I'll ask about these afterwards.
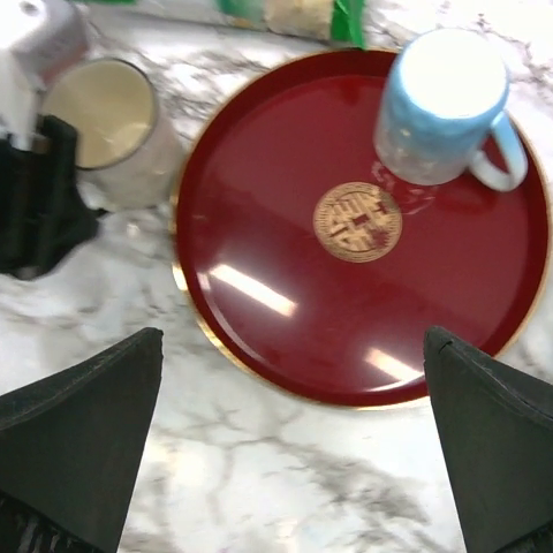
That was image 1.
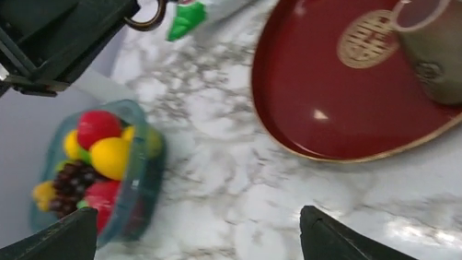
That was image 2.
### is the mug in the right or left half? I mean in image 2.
right

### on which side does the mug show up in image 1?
right

